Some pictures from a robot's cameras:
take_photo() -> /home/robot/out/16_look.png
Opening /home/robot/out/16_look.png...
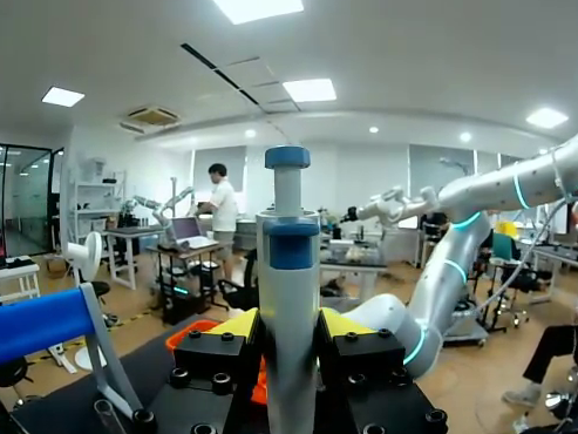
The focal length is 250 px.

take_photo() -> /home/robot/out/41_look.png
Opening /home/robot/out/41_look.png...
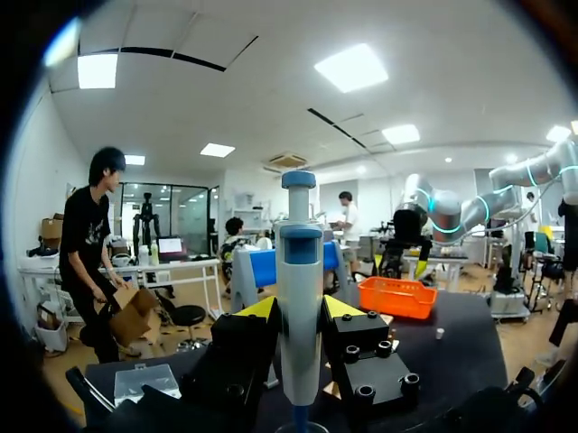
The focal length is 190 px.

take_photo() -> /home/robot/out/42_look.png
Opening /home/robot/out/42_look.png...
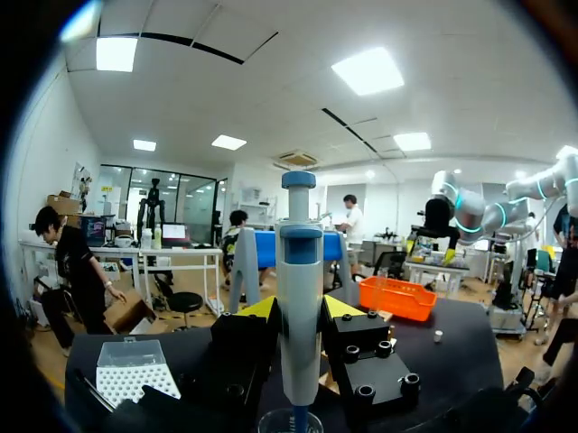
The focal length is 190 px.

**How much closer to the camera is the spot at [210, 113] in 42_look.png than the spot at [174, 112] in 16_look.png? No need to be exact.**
1.1 metres

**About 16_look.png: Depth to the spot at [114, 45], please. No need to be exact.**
~1.5 metres

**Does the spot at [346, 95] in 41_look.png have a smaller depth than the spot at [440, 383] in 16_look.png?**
no

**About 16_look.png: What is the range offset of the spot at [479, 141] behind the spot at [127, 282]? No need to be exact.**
~0.9 metres

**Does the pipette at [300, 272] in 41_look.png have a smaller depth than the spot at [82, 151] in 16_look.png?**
yes

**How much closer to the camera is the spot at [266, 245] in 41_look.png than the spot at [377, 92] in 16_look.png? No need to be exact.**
1.0 metres

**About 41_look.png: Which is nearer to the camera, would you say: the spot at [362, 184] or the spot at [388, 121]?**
the spot at [388, 121]

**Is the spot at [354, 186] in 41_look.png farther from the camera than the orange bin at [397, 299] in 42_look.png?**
yes

